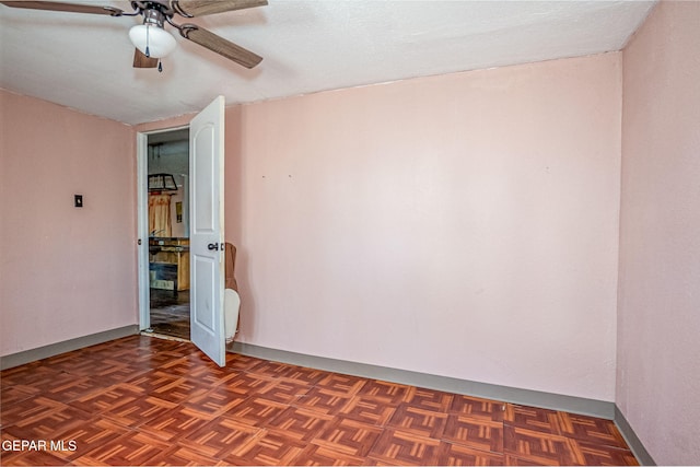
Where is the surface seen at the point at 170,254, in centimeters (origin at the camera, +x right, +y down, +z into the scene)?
(-311, 36, 619)

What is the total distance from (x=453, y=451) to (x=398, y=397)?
61 centimetres

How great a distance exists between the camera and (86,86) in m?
2.74

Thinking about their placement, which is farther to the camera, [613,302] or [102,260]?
[102,260]

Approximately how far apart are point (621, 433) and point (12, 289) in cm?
432

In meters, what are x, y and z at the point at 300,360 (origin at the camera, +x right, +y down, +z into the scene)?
(-0.41, 1.04, 2.93)

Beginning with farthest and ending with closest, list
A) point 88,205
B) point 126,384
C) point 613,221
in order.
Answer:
1. point 88,205
2. point 126,384
3. point 613,221

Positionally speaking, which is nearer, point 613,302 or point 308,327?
point 613,302

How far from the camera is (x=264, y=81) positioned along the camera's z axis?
8.69 ft

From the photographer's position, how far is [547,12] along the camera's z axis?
5.74ft

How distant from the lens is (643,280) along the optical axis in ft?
5.71

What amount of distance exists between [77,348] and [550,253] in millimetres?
4017

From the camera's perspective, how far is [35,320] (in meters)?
3.02

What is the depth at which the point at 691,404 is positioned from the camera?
4.34 ft

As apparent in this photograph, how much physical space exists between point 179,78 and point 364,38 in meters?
1.43

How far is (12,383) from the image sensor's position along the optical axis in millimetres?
2551

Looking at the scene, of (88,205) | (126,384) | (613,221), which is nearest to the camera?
(613,221)

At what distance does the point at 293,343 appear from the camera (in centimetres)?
296

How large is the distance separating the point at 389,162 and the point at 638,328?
5.67 ft

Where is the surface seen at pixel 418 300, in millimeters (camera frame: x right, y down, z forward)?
(484, 472, 2533)

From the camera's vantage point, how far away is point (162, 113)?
3.43m

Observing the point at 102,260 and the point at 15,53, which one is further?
the point at 102,260

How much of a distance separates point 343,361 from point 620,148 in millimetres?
2299
